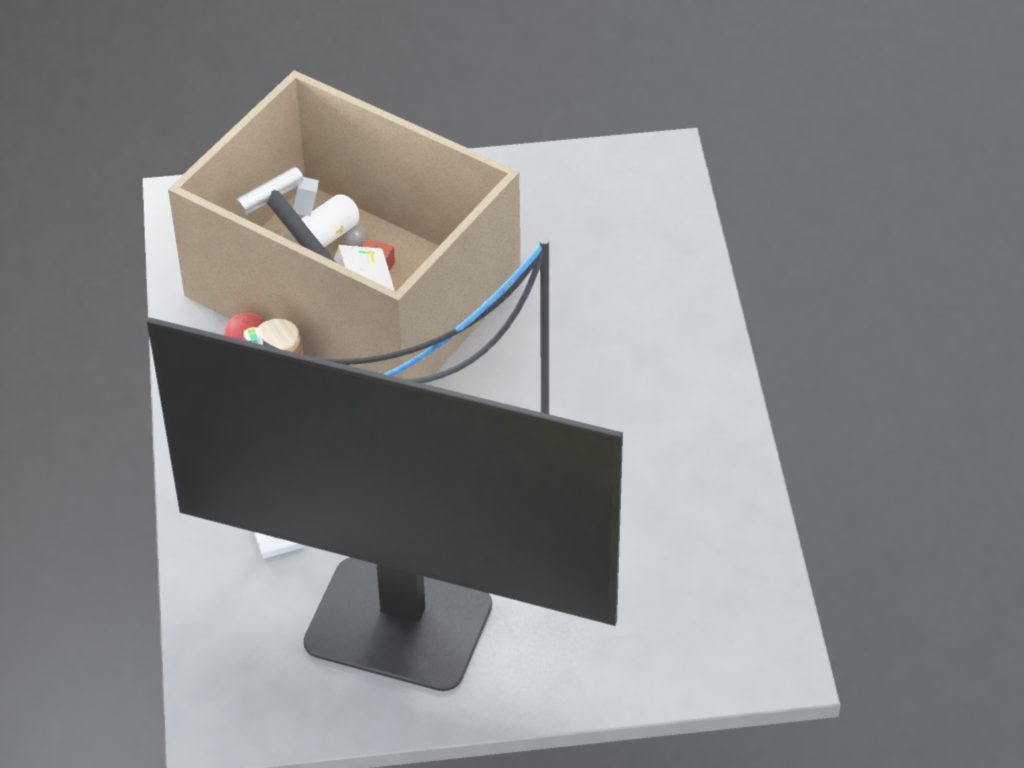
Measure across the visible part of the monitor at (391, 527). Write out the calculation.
True size ≈ 59.7 cm
Edge pixels: (173, 474), (617, 582)
Size in pixels = √((617 − 173)² + (582 − 474)²) = 457 px
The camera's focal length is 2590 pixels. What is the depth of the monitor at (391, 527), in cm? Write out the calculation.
Depth = focal length × true size ÷ size in pixels = 2590 × 59.7 ÷ 457 = 338.3 cm
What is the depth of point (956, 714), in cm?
429.2
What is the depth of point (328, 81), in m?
5.346
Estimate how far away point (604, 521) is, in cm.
312.5
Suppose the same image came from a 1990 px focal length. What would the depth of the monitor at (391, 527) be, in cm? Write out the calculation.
Depth = focal length × true size ÷ size in pixels = 1990 × 59.7 ÷ 457 = 260.0 cm
